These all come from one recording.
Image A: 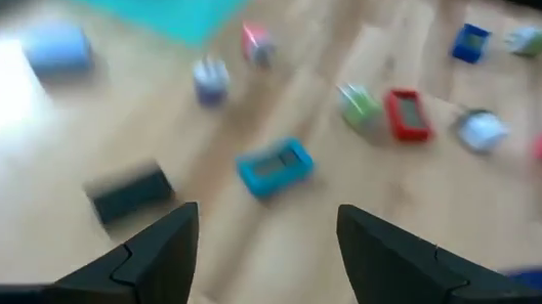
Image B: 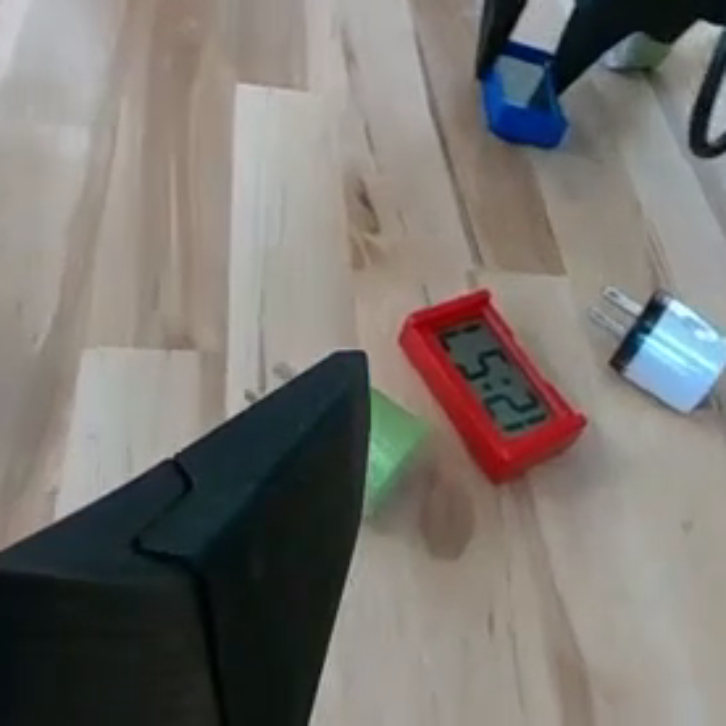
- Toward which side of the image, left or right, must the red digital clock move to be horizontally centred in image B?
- left
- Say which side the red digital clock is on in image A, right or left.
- right
